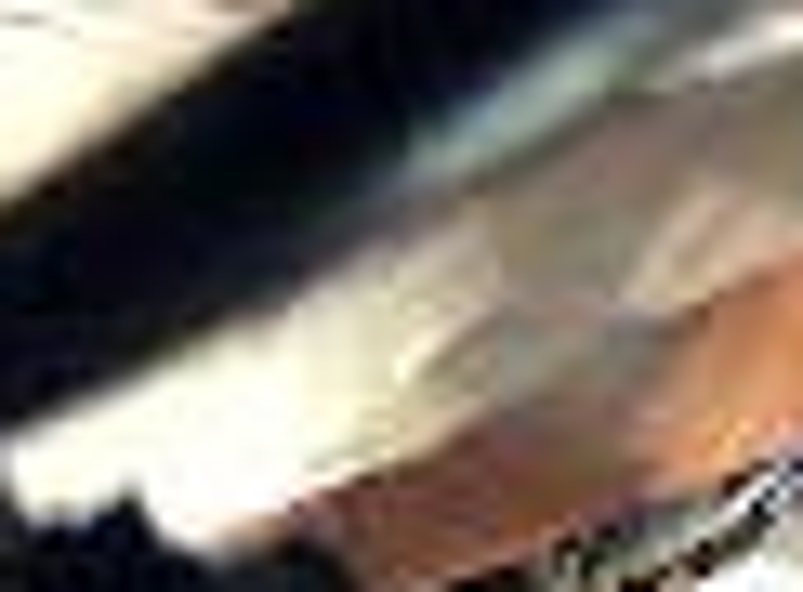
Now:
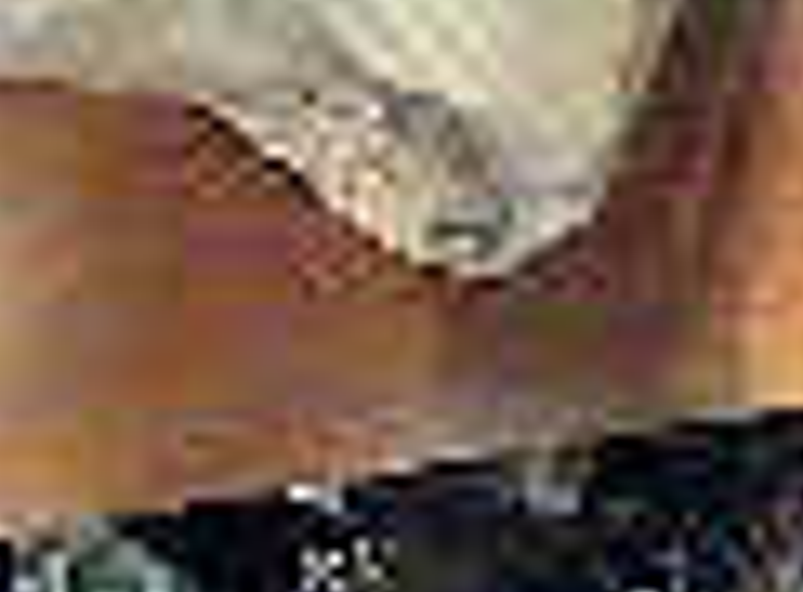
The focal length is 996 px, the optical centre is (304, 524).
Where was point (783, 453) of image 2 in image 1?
hidden
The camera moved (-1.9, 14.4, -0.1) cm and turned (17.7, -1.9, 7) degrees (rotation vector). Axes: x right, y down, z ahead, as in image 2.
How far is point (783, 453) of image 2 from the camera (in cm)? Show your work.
Match in image 1: hidden, so can't triangulate
Estimated depth: about 99.8 cm
